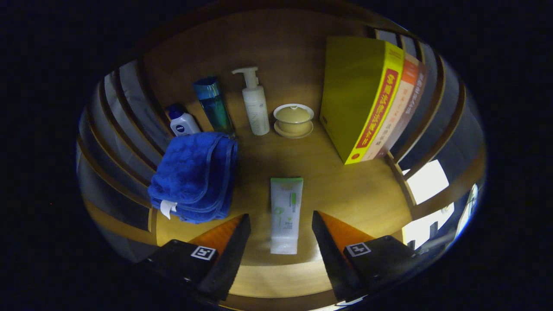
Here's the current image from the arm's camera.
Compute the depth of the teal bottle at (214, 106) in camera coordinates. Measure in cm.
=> 24.7 centimetres
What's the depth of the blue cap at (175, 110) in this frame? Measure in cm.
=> 23.9 centimetres
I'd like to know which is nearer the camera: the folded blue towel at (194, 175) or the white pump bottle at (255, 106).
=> the folded blue towel
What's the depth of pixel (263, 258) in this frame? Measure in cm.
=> 16.5 centimetres
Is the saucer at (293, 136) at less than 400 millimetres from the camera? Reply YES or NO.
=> YES
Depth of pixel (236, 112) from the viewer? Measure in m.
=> 0.305 metres
